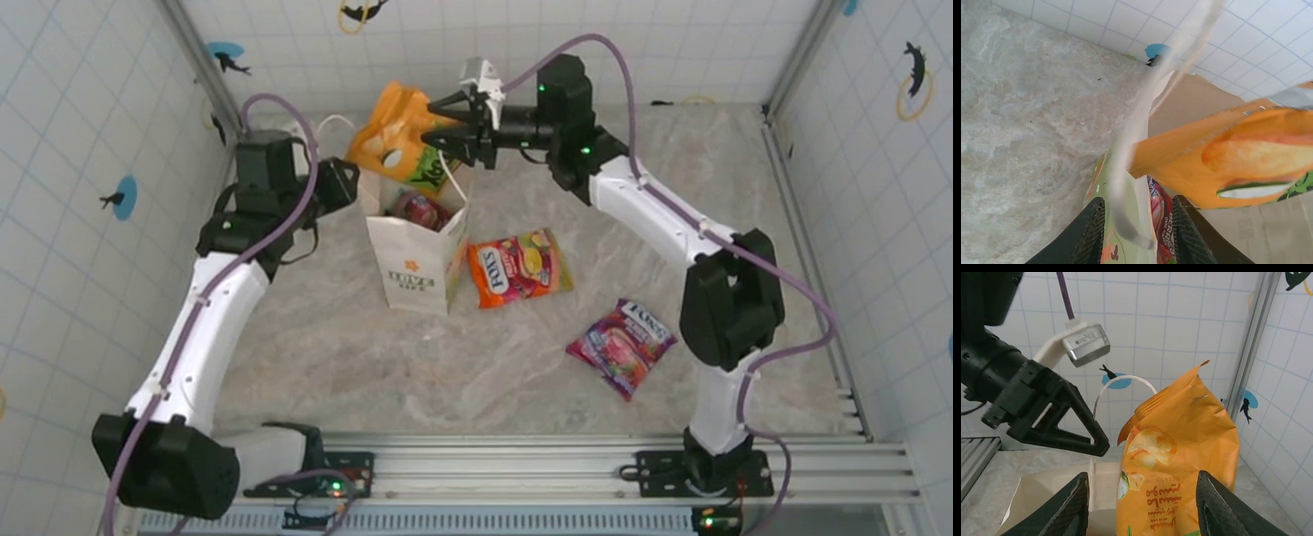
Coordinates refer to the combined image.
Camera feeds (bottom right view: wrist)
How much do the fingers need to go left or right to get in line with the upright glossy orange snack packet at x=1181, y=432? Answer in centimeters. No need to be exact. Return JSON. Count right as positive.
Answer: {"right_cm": 2}
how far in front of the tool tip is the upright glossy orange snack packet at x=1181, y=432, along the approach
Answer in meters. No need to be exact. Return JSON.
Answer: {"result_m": 0.03}
